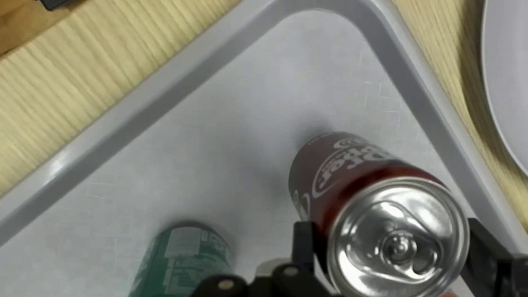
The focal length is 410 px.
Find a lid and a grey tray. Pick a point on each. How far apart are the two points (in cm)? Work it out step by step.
Lid: at (398, 238), depth ~ 14.9 cm
Grey tray: at (303, 68), depth ~ 25.2 cm
Offset across the image ~ 10.1 cm
Depth offset = 25.2 - 14.9 = 10.3 cm
Distance = sqrt(offset across the image**2 + depth offset**2) = sqrt(10.1**2 + 10.3**2) = 14.4 cm
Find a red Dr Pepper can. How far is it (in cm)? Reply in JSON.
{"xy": [383, 210], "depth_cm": 14.9}
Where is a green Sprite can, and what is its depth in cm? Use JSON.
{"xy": [187, 256], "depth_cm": 21.8}
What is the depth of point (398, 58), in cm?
25.0
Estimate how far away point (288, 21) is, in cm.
24.2
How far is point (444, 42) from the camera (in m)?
0.266
